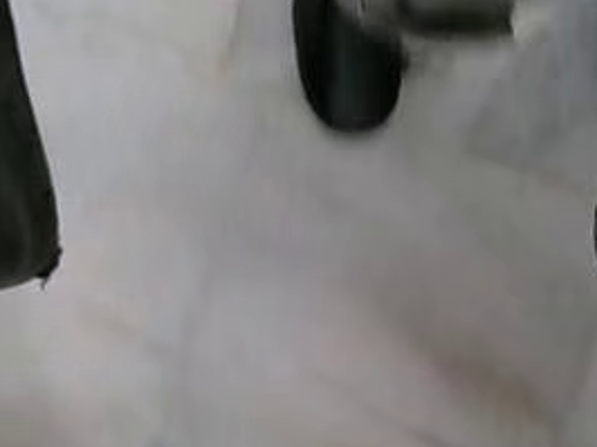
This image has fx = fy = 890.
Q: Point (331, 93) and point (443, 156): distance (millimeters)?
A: 91
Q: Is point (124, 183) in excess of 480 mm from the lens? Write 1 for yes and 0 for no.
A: 1
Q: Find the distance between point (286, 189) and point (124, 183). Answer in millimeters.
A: 110
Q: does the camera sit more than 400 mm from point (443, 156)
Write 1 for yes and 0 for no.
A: 1
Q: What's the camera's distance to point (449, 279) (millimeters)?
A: 633
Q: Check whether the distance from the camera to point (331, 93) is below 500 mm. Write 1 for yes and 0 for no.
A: 0
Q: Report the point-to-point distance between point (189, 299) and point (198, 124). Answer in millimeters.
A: 120
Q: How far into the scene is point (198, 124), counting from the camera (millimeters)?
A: 624
